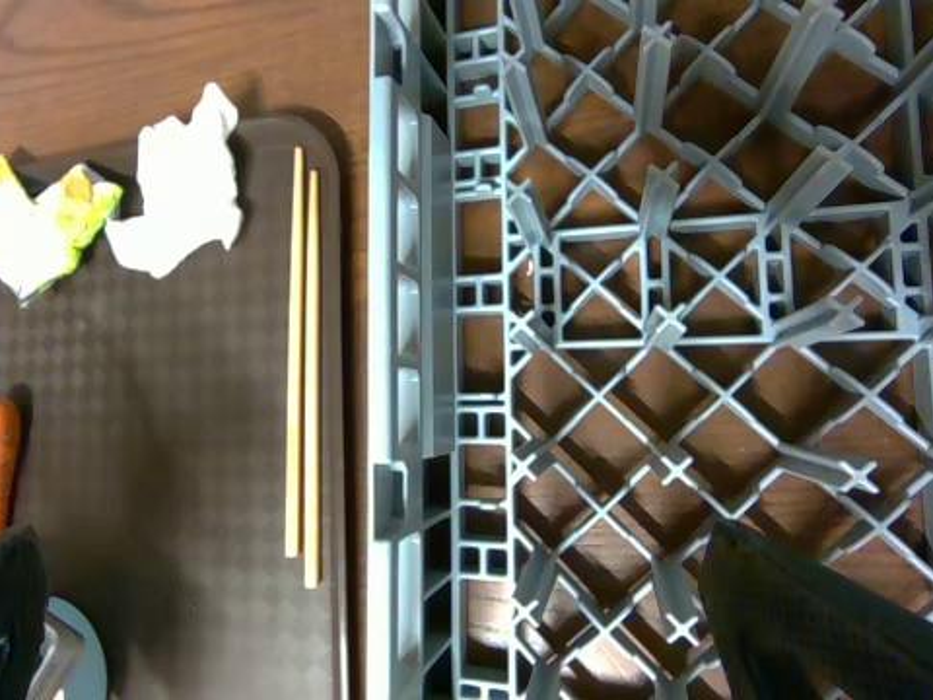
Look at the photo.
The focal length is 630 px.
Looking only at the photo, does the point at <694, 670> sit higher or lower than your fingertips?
Lower

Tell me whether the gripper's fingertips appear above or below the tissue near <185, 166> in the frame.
Below

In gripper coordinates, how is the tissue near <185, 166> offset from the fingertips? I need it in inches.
Left 4.7 inches; up 0.5 inches; forward 12.6 inches

